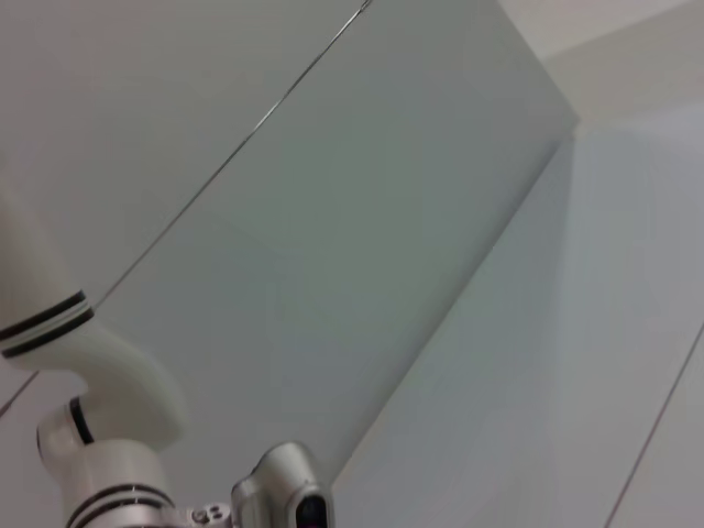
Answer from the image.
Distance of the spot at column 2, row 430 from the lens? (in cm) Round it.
about 70 cm
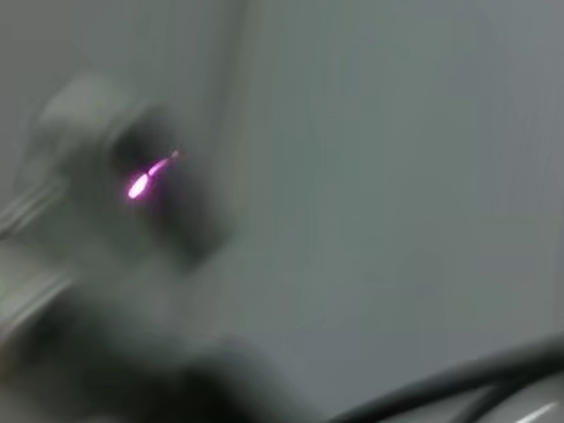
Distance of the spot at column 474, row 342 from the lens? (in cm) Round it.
about 64 cm
